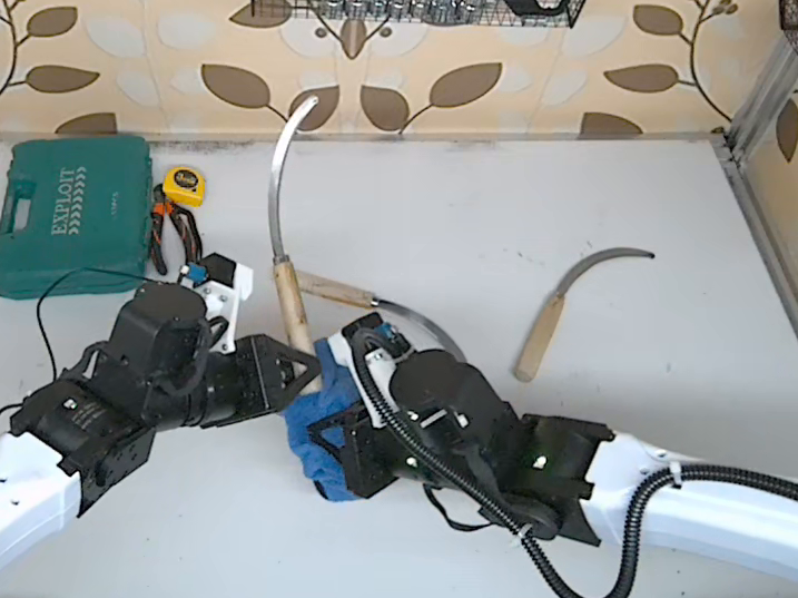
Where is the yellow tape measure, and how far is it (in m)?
(184, 184), 1.151 m
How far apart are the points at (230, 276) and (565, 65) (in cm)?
67.0
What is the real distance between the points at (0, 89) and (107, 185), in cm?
24.8
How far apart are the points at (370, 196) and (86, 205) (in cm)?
41.4
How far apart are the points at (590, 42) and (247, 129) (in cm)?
50.8
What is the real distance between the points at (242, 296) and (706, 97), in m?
0.84
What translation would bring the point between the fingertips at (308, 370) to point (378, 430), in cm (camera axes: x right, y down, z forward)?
5.9, 3.8, -7.4
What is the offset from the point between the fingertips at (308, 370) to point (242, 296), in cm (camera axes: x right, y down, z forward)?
-6.0, -7.3, -3.8
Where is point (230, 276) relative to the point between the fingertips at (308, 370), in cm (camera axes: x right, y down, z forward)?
-7.1, -9.1, -3.7
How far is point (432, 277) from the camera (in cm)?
106.5
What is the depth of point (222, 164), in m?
1.22
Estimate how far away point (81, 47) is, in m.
1.14
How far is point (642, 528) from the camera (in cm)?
52.6
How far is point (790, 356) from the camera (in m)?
1.01
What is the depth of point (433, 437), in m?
0.61
